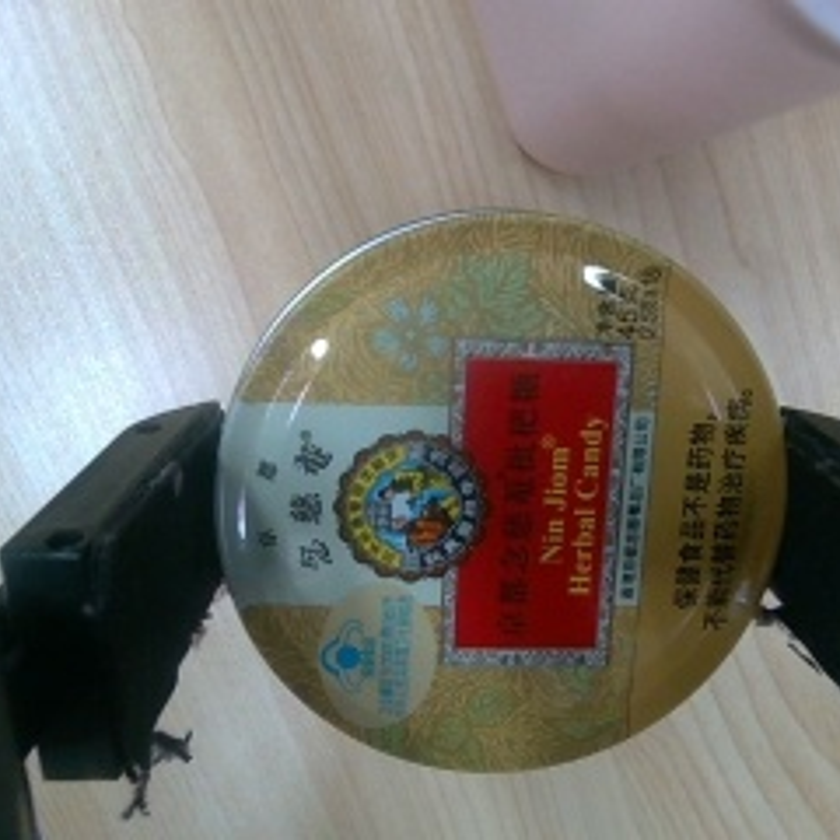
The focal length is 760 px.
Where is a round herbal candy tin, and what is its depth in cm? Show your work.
Location: (502, 502)
Edge pixels: (218, 490), (782, 490)
Size in the image = 782 - 218 = 564 px
True size ≈ 6.3 cm
Distance = focal length · true size / size in the image = 760 · 6.3 / 564 = 8.5 cm
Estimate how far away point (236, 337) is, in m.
0.21
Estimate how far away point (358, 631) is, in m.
0.09
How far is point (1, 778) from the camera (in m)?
0.05
